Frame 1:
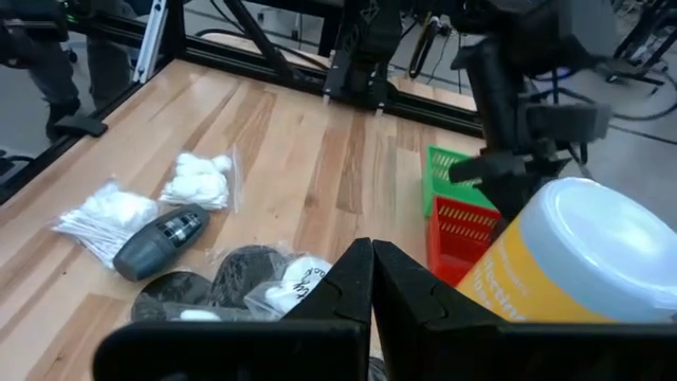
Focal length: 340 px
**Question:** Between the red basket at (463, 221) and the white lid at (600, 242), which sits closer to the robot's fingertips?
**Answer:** the white lid

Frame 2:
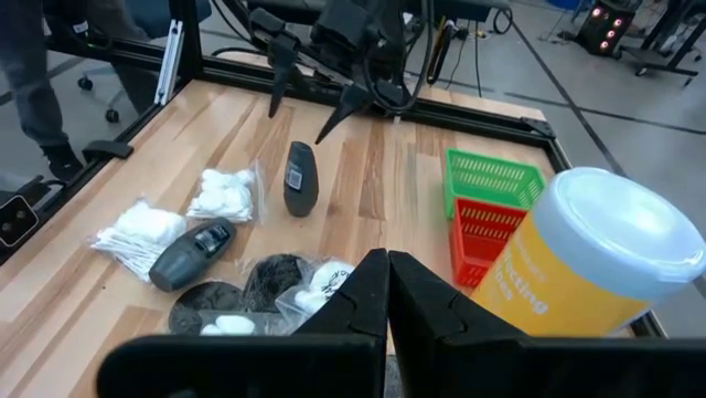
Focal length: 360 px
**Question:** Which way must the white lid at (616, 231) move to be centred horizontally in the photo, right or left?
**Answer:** left

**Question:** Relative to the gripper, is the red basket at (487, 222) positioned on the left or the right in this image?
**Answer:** right

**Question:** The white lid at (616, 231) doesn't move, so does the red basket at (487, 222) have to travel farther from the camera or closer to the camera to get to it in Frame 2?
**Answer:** closer

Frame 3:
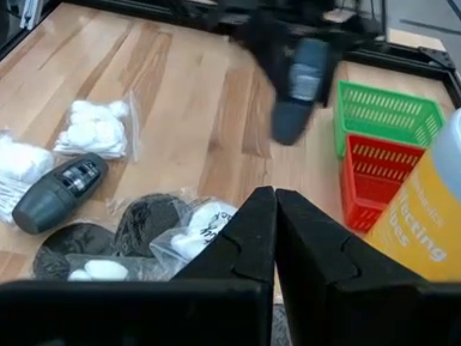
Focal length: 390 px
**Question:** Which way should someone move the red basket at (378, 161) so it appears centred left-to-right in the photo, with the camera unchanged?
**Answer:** left

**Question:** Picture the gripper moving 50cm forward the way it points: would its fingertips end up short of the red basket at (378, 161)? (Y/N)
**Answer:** N

